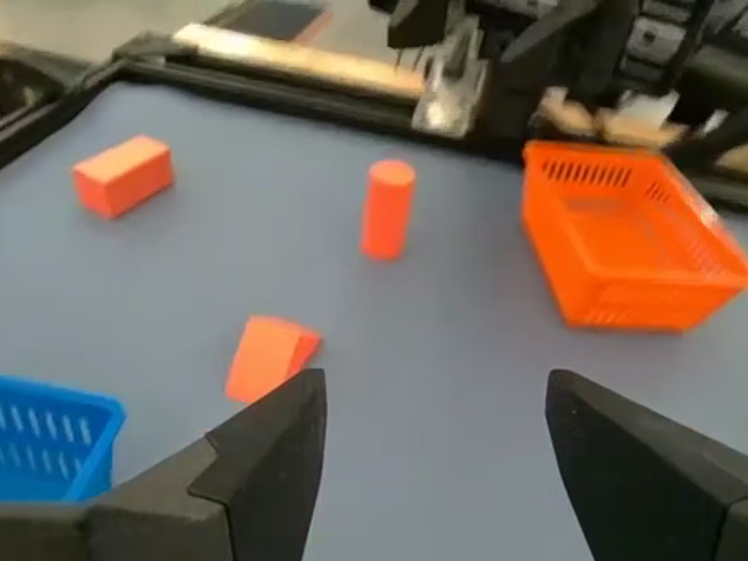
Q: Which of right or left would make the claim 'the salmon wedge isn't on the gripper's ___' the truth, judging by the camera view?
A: Right
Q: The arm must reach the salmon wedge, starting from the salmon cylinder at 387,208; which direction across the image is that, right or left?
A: Left
